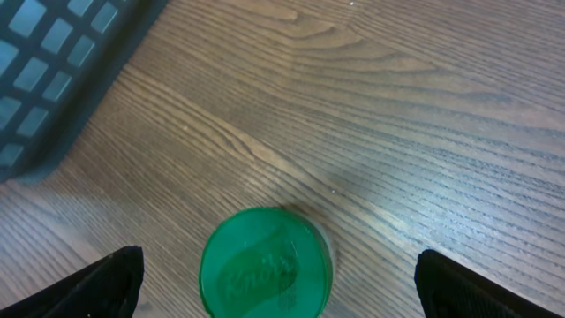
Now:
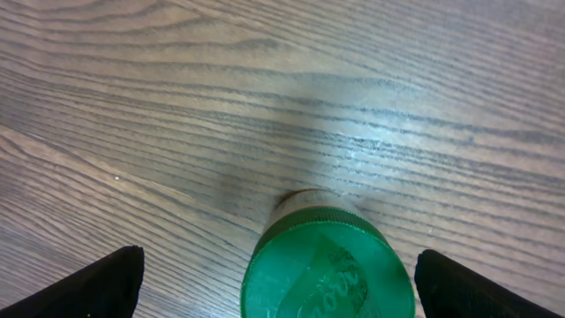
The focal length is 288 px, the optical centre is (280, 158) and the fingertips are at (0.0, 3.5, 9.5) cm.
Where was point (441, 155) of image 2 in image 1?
out of view
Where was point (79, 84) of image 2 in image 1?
[313, 106]
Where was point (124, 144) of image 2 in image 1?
[346, 163]
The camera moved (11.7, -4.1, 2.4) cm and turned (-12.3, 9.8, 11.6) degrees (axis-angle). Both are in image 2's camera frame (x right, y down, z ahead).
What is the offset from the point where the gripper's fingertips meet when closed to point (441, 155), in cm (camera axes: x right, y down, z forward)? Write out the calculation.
Same point in image 1: out of view, so can't triangulate
Estimated depth ≈ 18.1 cm
Right of the camera ≈ 10.3 cm
Down from the camera ≈ -0.1 cm
From the fingertips = (right, down, depth) - fingertips = (10.3, -0.1, 18.1) - (0.0, 3.5, 9.5) = (10.3, -3.6, 8.6) cm
Between the fingers? no
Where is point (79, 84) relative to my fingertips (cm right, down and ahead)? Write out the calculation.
Same point in image 1: (313, 106)
Lens distortion: small
With the camera's turn undone = (313, 106) rotated by (12.3, -9.8, -11.6) degrees = (246, 38)
Disparity in x = 246 - 79 = 167 px
Pixels from centre = 246 - 280 = -34 px
Depth = (focal length · move right - pixels from centre · move ahead) / disparity = (288 · 11.7 - (-34) · 2.4) / 167 = (3369.6 - (-81.6)) / 167 = 3451.2 / 167 = 20.7 cm
Right of the camera ≈ -14.7 cm
Down from the camera ≈ -5.4 cm
From the fingertips = (right, down, depth) - fingertips = (-14.7, -5.4, 20.7) - (0.0, 3.5, 9.5) = (-14.7, -8.9, 11.2) cm
Between the fingers? no
